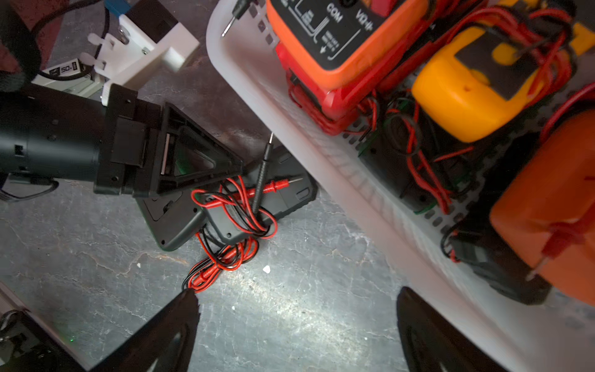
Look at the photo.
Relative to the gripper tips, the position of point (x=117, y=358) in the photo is lower.
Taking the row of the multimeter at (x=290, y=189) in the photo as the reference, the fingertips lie below it.
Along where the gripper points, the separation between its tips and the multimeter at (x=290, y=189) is 130 mm.
